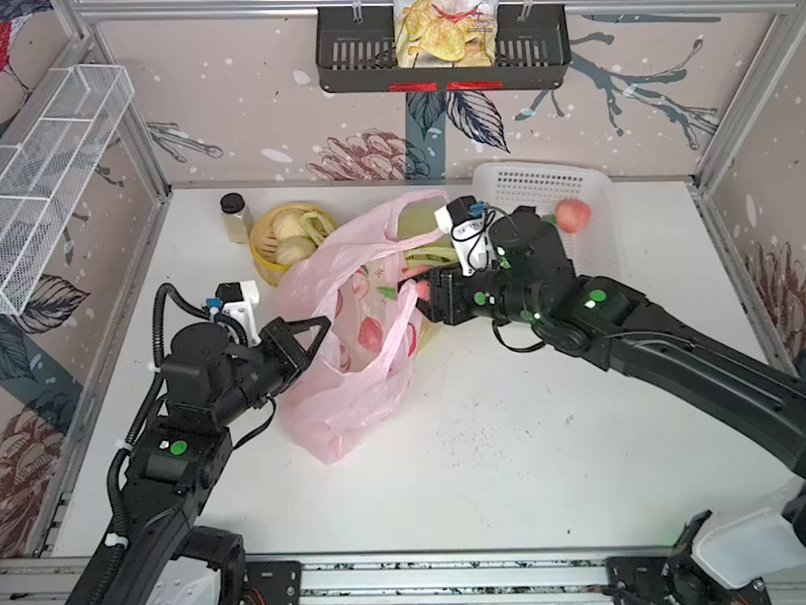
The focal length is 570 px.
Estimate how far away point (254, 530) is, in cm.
81.7
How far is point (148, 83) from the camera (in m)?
1.085
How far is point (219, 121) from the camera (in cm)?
118.0
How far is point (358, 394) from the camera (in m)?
0.726
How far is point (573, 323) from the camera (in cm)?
55.1
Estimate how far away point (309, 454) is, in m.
0.863
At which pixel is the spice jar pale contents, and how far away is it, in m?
(236, 215), 1.072 m
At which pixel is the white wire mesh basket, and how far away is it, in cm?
(29, 186), 80.0 cm
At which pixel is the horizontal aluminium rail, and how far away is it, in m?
(656, 0), 0.967 m
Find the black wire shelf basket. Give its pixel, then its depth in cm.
(356, 47), 95.8 cm
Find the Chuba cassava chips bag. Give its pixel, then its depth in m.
(447, 7), 0.870 m
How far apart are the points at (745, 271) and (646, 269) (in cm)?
22.4
